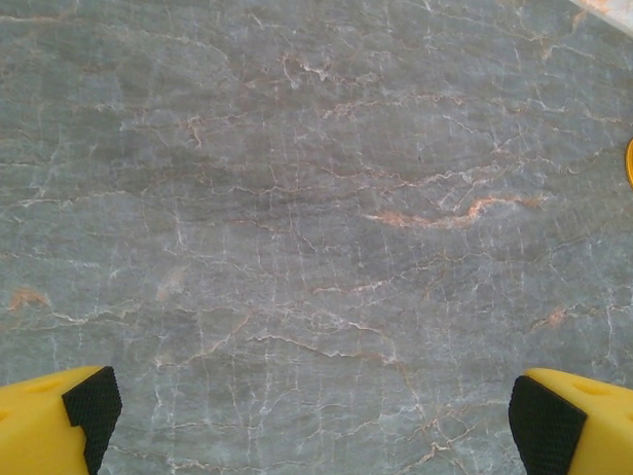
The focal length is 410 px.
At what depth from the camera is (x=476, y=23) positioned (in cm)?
38.2

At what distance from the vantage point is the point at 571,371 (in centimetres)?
33.2

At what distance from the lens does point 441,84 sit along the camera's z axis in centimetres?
35.1

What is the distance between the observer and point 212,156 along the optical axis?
271mm

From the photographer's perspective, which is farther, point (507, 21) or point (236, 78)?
point (507, 21)

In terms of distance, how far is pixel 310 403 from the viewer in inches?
10.17

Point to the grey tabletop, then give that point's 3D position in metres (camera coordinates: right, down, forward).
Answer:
(294, 194), at (-0.016, -0.030, 0.285)

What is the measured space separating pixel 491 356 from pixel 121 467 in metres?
0.260

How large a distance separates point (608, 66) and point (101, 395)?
0.545 metres

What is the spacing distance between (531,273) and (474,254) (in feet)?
0.193

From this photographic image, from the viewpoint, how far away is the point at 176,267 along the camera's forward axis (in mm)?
249

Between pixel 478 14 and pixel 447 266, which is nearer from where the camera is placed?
pixel 447 266

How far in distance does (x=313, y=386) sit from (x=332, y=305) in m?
0.053

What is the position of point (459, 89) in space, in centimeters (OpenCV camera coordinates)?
(12.6, -13.0, 35.7)

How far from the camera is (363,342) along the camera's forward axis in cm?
27.8

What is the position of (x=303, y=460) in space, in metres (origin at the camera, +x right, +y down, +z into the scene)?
(-0.008, 0.138, 0.250)

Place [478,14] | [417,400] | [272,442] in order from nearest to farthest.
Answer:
[272,442], [417,400], [478,14]

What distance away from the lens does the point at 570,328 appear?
0.341 metres
